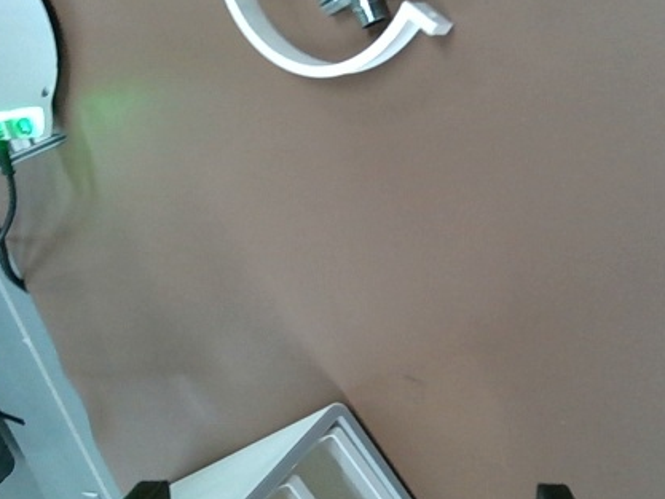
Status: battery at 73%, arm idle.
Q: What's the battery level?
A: The battery is at 73%.
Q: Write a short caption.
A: A plain brown surface with a white curved piece at the top, a glowing green light at the left and a pale tray-like object at the bottom.
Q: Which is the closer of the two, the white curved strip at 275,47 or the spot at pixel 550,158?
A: the spot at pixel 550,158
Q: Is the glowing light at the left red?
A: No, it's green.
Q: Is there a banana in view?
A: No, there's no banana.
